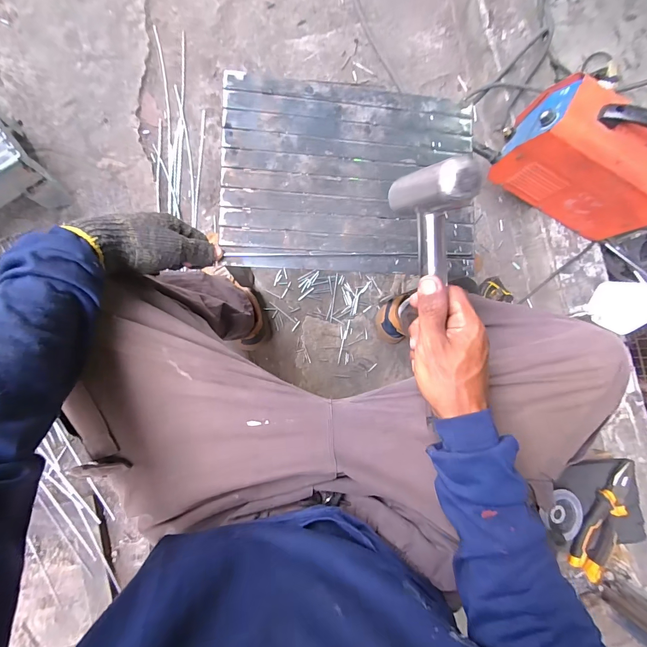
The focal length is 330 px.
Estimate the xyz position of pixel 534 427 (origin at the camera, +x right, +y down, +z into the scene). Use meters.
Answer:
(0.232, 0.115, 0.360)

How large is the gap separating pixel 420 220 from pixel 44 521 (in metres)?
0.984

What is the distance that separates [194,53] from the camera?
811 mm

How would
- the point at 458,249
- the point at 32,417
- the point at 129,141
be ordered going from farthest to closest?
the point at 129,141 → the point at 458,249 → the point at 32,417

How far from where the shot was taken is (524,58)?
0.799 metres

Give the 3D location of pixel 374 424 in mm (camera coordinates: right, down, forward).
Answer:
(59, 117, 377)

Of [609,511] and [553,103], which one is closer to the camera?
[609,511]

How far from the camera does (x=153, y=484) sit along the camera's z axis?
33.3 cm

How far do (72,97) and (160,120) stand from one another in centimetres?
19.9

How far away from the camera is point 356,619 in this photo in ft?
0.779

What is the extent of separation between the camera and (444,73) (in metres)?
0.881

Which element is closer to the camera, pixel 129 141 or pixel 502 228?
pixel 129 141

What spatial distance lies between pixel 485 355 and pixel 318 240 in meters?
0.248

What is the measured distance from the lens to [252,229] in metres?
0.418

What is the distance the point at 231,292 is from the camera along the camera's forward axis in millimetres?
651

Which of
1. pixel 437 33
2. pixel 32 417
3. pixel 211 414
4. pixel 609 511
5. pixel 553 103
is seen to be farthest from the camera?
pixel 437 33

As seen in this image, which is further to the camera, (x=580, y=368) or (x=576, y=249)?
(x=576, y=249)

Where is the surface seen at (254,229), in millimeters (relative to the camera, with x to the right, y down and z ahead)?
(-89, -121, 418)

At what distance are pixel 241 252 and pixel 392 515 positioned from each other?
0.362 meters

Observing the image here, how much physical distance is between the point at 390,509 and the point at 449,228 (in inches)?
14.63

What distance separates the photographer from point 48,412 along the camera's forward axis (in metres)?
0.241

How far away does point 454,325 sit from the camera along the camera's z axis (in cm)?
29.6

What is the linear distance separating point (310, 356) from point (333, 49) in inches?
31.31
